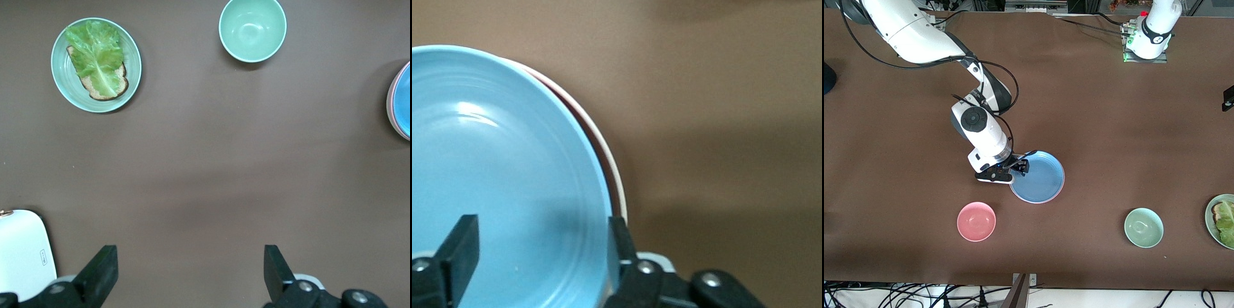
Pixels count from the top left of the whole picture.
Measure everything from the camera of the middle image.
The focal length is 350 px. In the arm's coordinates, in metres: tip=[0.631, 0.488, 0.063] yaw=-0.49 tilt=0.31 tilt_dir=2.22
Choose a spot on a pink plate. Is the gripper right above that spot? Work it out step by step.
Pink plate: pixel (606, 149)
Going straight down, the gripper lands at: (569, 208)
Offset right in the picture ~ 0.021 m
Offset up in the picture ~ 0.035 m
Picture right, in the arm's axes = (cos(yaw), sin(yaw)) = (cos(-0.49), sin(-0.49)) = (0.882, -0.471)
Picture up, in the arm's axes = (-sin(yaw), cos(yaw)) = (0.471, 0.882)
Move = offset right * picture right + offset up * picture up = 0.021 * (0.882, -0.471) + 0.035 * (0.471, 0.882) = (0.035, 0.021) m
Target = tip + move = (0.631, 0.488) + (0.035, 0.021) = (0.666, 0.509) m
Length of the move = sqrt(0.035**2 + 0.021**2) = 0.041 m
Lined up (within 0.02 m)? 0.041 >= 0.02, so no
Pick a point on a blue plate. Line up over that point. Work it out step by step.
Blue plate: pixel (448, 159)
Going straight down, the gripper lands at: (569, 208)
Offset right in the picture ~ -0.081 m
Offset up in the picture ~ 0.027 m
Picture right, in the arm's axes = (cos(yaw), sin(yaw)) = (cos(-0.49), sin(-0.49)) = (0.882, -0.471)
Picture up, in the arm's axes = (-sin(yaw), cos(yaw)) = (0.471, 0.882)
Move = offset right * picture right + offset up * picture up = -0.081 * (0.882, -0.471) + 0.027 * (0.471, 0.882) = (-0.059, 0.062) m
Target = tip + move = (0.631, 0.488) + (-0.059, 0.062) = (0.572, 0.550) m
Length of the move = sqrt((-0.059)**2 + 0.062**2) = 0.086 m
Lined up to begin with (within 0.02 m)? 0.086 >= 0.02, so no
